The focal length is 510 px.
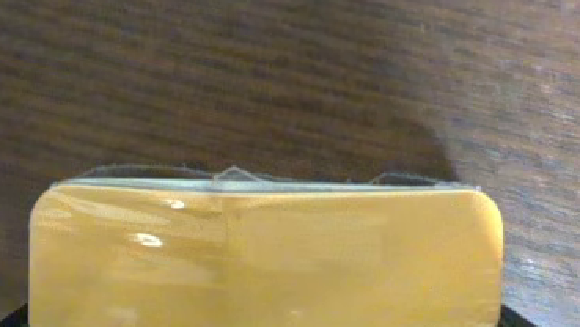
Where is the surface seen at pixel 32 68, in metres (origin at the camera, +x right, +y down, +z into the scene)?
(-0.051, -0.019, 0.098)

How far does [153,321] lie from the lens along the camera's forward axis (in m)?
0.082

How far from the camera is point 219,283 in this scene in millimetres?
83

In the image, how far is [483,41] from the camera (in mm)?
99

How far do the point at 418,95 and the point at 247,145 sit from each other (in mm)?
35

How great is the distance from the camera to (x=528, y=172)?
103 millimetres

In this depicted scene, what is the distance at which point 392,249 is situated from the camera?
0.085 meters

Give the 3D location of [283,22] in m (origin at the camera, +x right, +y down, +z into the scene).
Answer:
(-0.001, -0.027, 0.098)

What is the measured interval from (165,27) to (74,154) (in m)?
0.031

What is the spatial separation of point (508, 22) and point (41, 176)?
9.7 centimetres

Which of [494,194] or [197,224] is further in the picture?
[494,194]

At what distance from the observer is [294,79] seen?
0.099m

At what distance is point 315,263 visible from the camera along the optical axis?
0.084m

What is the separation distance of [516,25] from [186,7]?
6.4 cm

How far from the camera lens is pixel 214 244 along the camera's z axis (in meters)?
0.083

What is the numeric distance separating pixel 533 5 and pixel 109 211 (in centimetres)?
8.7

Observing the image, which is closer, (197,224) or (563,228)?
(197,224)

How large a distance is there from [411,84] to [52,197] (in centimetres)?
6.8

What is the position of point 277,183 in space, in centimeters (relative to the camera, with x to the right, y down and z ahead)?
(-0.2, 0.4, 9.8)

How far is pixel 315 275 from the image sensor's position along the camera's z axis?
8.4 cm
